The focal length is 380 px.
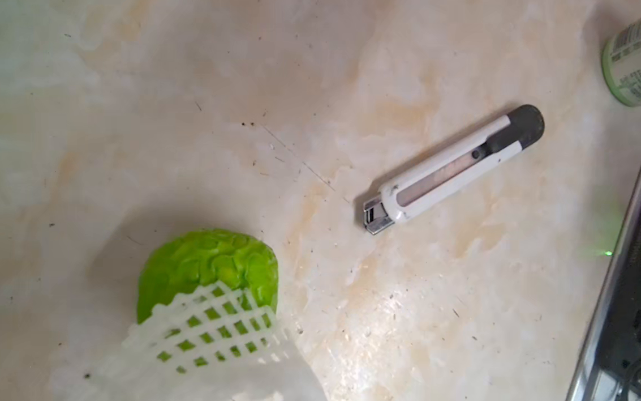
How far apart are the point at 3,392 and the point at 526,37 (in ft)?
1.335

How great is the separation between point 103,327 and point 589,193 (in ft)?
1.176

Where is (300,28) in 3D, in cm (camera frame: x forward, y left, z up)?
(26.2, 1.3, 10.2)

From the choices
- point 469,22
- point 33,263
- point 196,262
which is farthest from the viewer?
point 469,22

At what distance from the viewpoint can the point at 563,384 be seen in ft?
0.899

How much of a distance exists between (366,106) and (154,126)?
134 millimetres

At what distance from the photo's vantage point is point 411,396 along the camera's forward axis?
0.236 metres

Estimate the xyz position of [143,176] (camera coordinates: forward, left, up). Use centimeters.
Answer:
(21.2, 9.8, 1.1)

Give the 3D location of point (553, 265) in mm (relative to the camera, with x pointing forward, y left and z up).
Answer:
(291, -176, -48)

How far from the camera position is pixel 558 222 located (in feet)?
0.986

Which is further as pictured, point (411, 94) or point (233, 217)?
point (411, 94)

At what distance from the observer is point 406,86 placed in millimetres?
279

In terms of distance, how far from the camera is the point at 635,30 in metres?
0.325

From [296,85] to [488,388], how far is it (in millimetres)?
229

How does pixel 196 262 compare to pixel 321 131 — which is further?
pixel 321 131

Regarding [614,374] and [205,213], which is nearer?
[205,213]

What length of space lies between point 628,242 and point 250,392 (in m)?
0.320

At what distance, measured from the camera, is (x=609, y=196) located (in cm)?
32.2

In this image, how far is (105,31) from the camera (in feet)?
0.728

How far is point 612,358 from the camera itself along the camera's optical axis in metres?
0.280

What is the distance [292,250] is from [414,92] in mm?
137

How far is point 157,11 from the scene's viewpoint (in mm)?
234

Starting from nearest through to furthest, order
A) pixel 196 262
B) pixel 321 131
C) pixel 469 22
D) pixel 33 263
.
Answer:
pixel 196 262 < pixel 33 263 < pixel 321 131 < pixel 469 22
